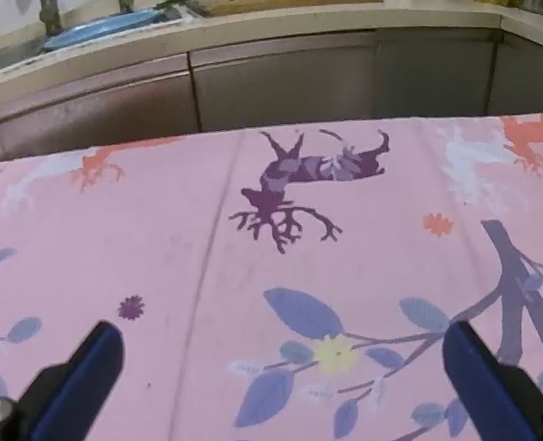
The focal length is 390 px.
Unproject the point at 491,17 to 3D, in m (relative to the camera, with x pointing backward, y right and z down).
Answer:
(-0.746, 0.531, -0.496)

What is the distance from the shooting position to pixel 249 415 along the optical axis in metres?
0.242

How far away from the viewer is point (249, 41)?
0.645 metres

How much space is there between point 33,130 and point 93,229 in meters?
0.348

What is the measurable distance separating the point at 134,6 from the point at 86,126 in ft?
1.534

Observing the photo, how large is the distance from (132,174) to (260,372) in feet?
1.057

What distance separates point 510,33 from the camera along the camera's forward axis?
74.9cm

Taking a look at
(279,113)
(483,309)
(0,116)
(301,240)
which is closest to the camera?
(483,309)

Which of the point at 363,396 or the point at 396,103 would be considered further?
the point at 396,103

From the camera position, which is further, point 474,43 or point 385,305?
point 474,43

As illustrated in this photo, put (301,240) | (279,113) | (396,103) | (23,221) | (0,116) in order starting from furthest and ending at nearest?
1. (396,103)
2. (279,113)
3. (0,116)
4. (23,221)
5. (301,240)

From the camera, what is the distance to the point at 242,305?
31.1 centimetres

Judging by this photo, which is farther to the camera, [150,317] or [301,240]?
[301,240]

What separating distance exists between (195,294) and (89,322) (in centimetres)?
9.9

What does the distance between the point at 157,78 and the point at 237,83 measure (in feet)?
0.482

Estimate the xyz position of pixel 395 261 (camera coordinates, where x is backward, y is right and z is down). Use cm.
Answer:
(-33.3, 10.9, 3.6)

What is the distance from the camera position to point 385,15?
685mm

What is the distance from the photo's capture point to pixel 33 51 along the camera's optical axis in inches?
25.92

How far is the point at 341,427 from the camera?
23.0cm

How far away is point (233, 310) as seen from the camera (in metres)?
0.308

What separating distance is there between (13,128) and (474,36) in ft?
3.320

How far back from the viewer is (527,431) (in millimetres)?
60

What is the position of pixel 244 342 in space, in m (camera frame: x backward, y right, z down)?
(-0.285, -0.020, 0.092)
